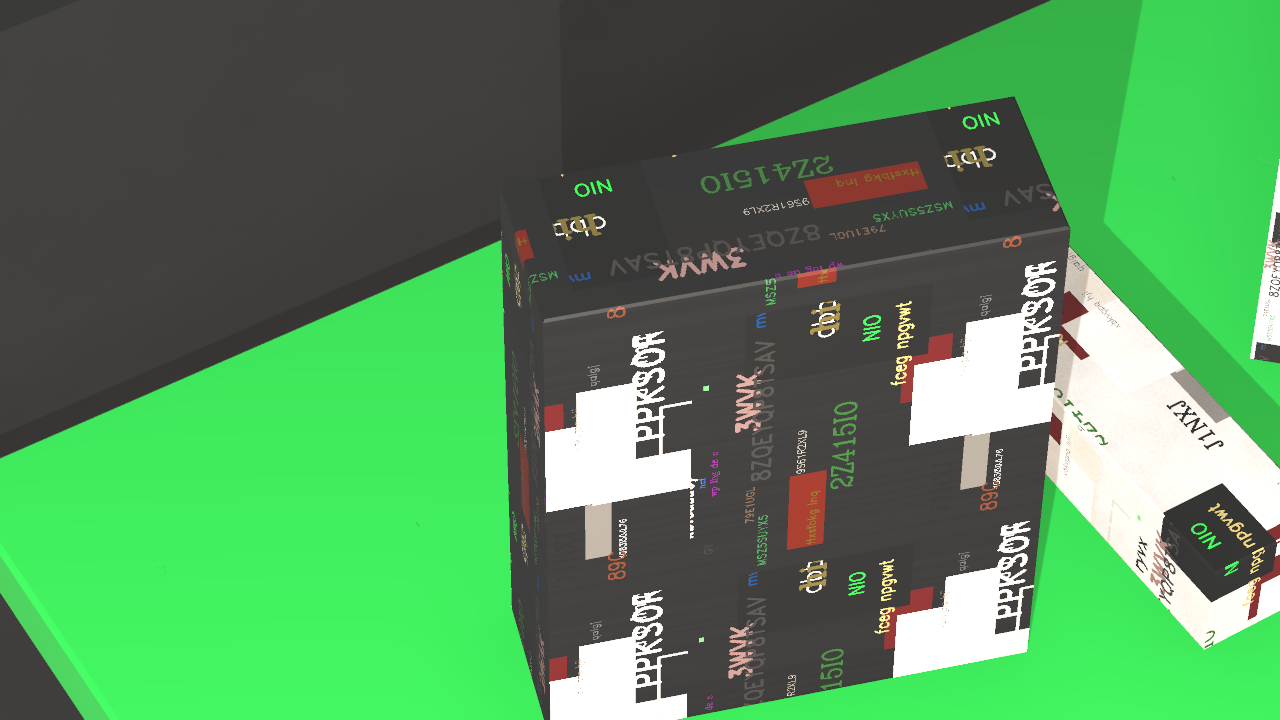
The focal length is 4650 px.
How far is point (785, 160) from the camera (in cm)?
140.2
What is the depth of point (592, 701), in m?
1.497
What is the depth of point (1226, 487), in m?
1.531
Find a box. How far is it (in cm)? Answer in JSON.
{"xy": [779, 412], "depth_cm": 141.4}
